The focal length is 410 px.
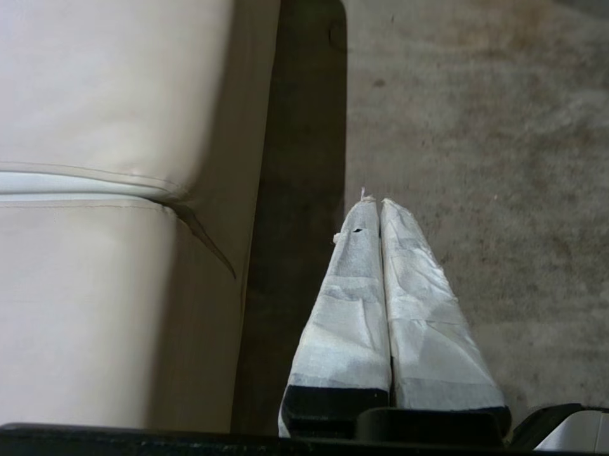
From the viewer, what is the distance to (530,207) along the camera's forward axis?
0.723m

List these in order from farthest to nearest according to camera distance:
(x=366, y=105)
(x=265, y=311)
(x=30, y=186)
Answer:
(x=366, y=105) → (x=265, y=311) → (x=30, y=186)

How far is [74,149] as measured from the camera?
324 mm

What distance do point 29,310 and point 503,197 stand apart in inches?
28.43

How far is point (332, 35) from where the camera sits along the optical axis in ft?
3.018

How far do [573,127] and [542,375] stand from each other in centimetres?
49.4

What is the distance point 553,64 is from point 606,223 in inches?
14.79

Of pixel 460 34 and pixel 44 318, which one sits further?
pixel 460 34

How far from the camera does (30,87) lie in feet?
1.139

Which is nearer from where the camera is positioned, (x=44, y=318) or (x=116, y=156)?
(x=44, y=318)

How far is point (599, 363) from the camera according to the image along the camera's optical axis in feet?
2.009

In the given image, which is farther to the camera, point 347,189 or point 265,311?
point 347,189

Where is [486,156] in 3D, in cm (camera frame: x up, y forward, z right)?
(13.8, 77.1, 35.2)

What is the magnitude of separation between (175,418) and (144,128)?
0.716 ft

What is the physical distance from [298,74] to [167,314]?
71.4 cm

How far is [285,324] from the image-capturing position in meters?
0.679

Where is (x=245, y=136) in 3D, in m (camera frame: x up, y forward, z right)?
(0.105, 0.483, -0.067)

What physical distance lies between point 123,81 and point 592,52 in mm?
963

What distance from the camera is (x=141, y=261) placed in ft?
0.947

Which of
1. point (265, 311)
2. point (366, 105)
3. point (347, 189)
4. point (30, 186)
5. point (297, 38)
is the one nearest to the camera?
point (30, 186)

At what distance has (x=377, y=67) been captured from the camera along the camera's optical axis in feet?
2.874

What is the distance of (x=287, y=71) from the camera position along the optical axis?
0.888m

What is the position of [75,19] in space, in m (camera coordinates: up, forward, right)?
(0.181, 0.374, -0.197)
